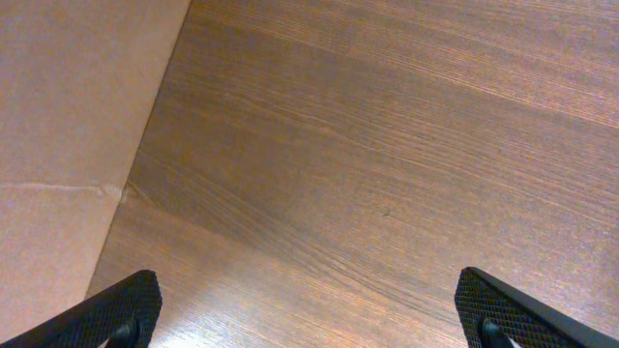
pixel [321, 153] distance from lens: 400 mm
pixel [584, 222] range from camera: 339 mm
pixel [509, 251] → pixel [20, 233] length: 544 mm
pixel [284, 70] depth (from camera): 419 mm
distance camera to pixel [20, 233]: 343 mm
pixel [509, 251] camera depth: 350 mm
